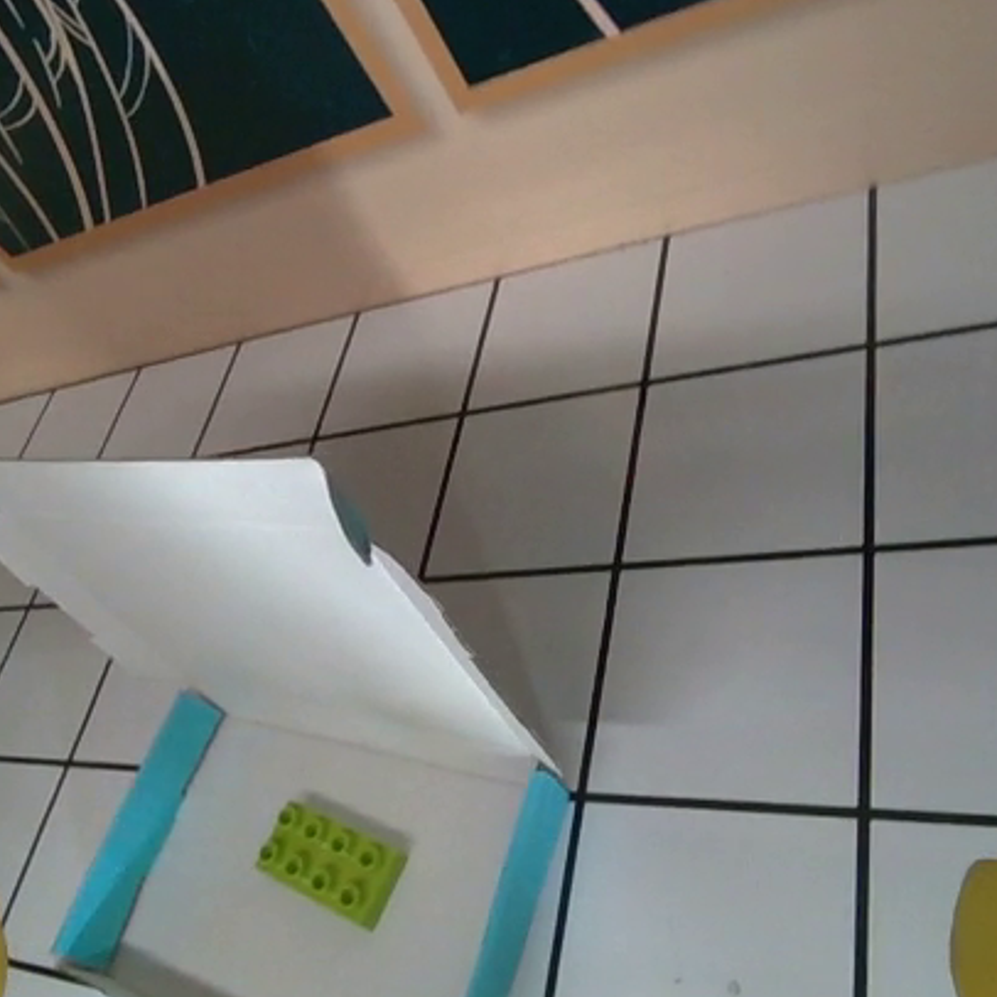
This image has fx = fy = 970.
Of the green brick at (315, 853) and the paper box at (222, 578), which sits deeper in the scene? The green brick
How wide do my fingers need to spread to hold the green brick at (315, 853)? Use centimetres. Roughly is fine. 3 cm
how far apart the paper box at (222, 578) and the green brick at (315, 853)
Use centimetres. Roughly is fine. 14 cm
